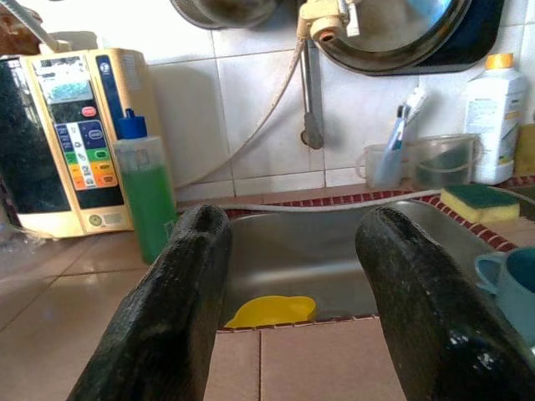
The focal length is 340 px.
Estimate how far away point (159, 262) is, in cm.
7.2
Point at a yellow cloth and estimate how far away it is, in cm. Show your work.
Location: (272, 312)
Endpoints: (234, 314), (317, 306)
Size in the image = √((317 - 234)² + (314 - 306)²) = 83 px
Real size ≈ 12.4 cm
Depth = focal length × real size / size in the image = 340 × 12.4 / 83 = 50.8 cm
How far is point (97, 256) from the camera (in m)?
0.50
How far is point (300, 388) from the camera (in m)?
0.25
